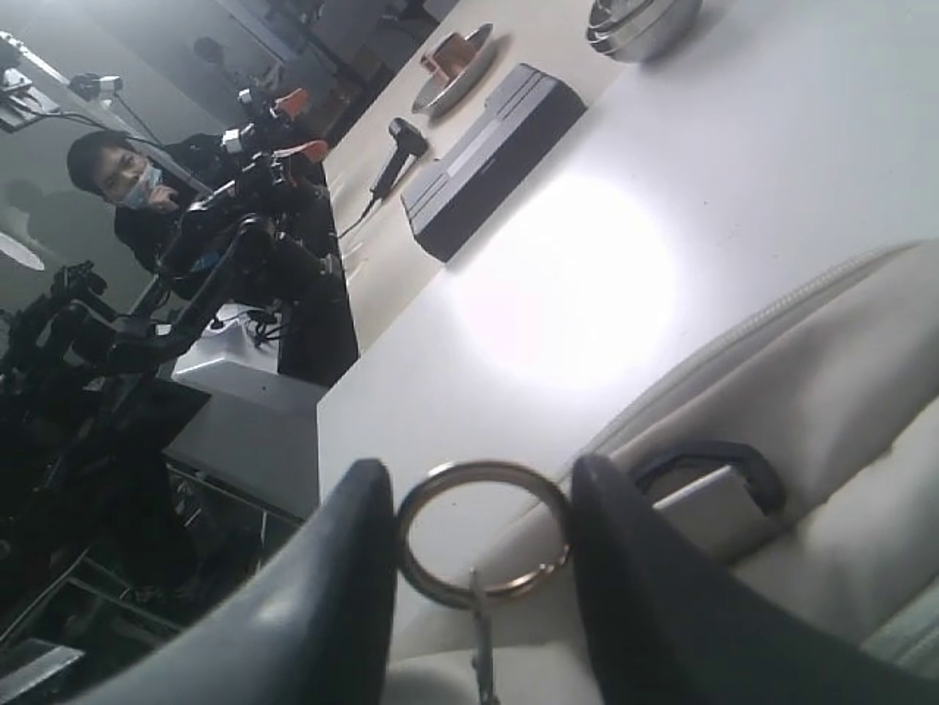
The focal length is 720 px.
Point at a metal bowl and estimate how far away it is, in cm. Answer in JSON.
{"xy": [637, 22], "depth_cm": 80.3}
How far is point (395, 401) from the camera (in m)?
0.809
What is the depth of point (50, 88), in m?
1.328
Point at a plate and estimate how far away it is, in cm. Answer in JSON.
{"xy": [436, 97], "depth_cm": 157.8}
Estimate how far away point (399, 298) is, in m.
1.011
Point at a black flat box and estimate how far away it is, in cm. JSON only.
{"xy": [490, 154], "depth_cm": 94.3}
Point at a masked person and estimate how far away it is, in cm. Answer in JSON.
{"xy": [126, 169], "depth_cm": 241.1}
